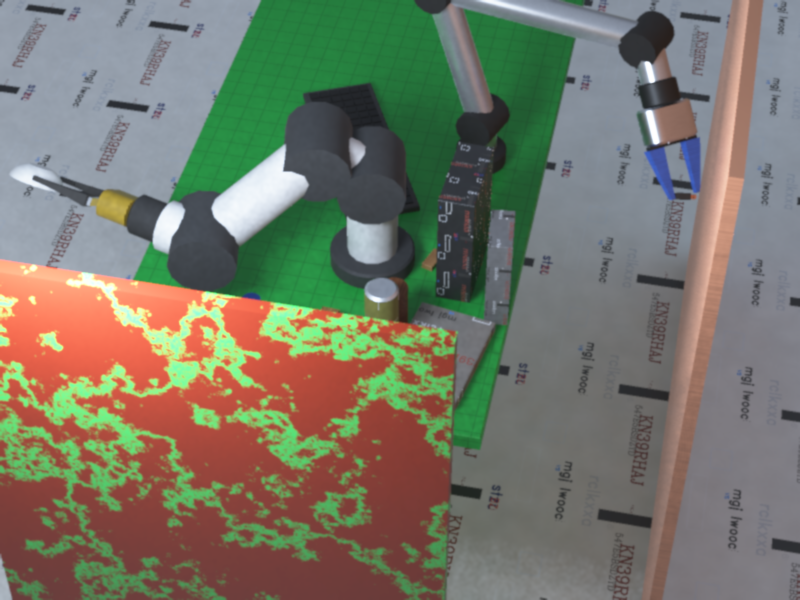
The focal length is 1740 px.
Any idea how far the box at (499, 266) is from pixel (522, 276)?
Options: 2.49 m | 4.47 m | 1.39 m
1.39 m
In terms of distance to the camera, which is greater: pixel (566, 111) or pixel (228, 274)?
Options: pixel (566, 111) | pixel (228, 274)
pixel (566, 111)
I need to know if pixel (452, 263) is closer than 2 m to the camera.
Options: Yes | No
No
distance camera the bowl at (36, 170)
Options: 1.50 m | 0.44 m | 2.78 m | 0.81 m
2.78 m
How far is the box at (499, 266) from me, looking through this camera?
Options: 0.62 m | 2.74 m | 0.30 m | 1.31 m
2.74 m
how about pixel (309, 94), is it farther than 2 m from the camera
Options: Yes | No
Yes
If you measured straight from the bowl at (36, 170) to pixel (549, 5) with a ruler, what would you get?
Options: 0.18 m | 0.88 m | 0.30 m | 0.52 m
0.88 m
